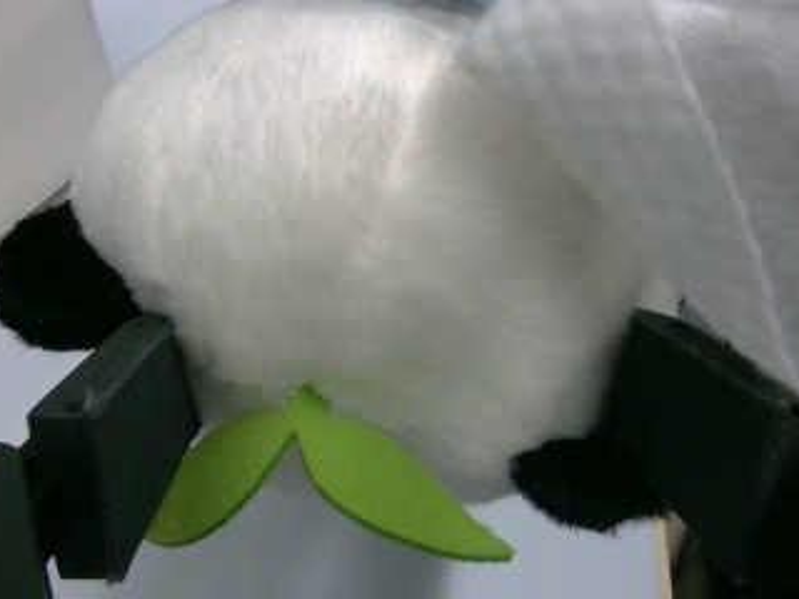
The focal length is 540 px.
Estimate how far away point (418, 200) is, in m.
0.08
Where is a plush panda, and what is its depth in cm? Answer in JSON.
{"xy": [323, 205], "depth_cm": 8.3}
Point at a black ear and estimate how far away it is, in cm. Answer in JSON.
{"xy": [63, 303], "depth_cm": 10.3}
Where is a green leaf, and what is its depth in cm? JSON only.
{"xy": [225, 467], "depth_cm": 9.1}
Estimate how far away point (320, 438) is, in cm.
9.0
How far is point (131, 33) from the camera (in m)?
0.42
